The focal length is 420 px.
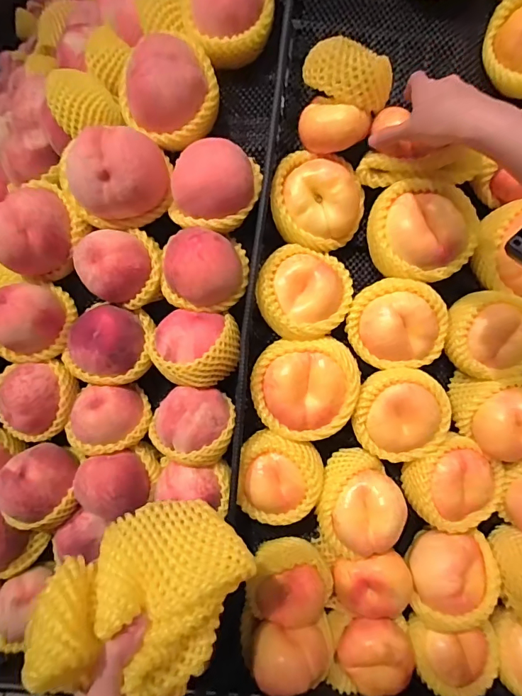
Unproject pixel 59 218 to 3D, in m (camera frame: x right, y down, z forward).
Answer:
(-0.215, -0.138, 0.448)

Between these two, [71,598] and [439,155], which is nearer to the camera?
[71,598]

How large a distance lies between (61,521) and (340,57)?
0.560 metres

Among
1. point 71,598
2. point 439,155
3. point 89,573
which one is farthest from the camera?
point 439,155

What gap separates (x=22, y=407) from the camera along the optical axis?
44.5 centimetres

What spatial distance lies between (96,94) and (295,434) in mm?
436

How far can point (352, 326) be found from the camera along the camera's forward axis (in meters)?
0.460

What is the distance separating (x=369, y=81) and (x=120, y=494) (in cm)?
48.7

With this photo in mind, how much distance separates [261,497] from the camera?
45.7 centimetres

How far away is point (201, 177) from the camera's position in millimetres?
417

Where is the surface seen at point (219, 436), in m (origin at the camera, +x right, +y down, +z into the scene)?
(-0.045, 0.096, 0.454)

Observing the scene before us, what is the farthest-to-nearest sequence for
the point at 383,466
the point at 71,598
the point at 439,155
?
the point at 383,466
the point at 439,155
the point at 71,598

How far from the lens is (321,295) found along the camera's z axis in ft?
1.454

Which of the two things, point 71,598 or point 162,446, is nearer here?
point 71,598

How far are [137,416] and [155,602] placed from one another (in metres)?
0.225

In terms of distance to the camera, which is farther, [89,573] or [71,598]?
[89,573]

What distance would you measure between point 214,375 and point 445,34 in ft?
1.516

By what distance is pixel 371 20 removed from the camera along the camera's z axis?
476mm

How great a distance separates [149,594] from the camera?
0.938ft

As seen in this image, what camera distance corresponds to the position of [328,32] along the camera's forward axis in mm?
480

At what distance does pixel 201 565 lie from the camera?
0.295 meters

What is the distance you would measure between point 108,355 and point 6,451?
188 millimetres

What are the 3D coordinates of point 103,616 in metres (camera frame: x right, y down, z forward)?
(-0.100, 0.171, 0.268)
